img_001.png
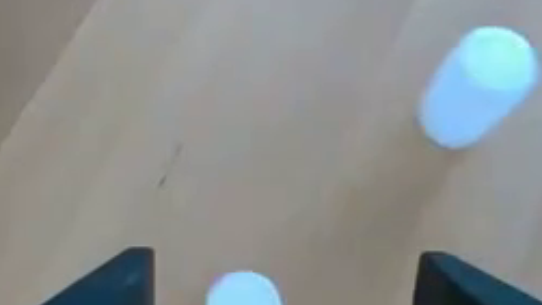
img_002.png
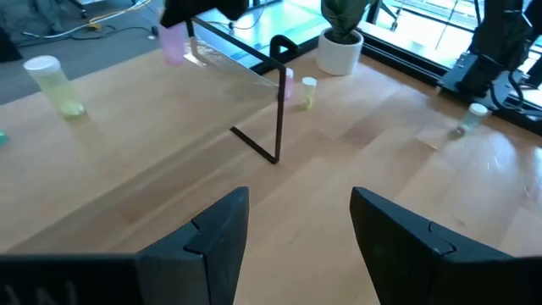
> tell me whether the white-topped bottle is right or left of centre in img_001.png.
right
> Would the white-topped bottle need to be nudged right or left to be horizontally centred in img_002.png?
right
